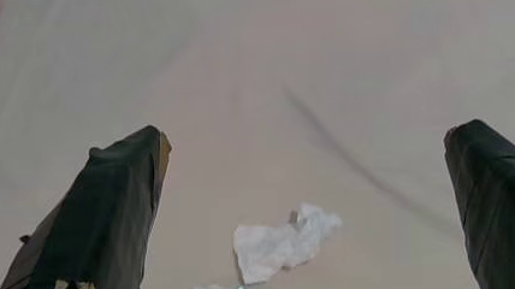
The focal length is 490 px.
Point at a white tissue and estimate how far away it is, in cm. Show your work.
Location: (266, 249)
Edges: (237, 258), (341, 222)
Size in the image = √((341 − 237)² + (258 − 222)²) = 110 px
Actual size ≈ 9.7 cm
Distance = focal length × actual size ÷ size in the image = 490 × 9.7 ÷ 110 = 43.2 cm
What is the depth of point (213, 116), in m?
0.522
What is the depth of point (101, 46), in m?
0.606
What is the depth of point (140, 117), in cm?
51.8
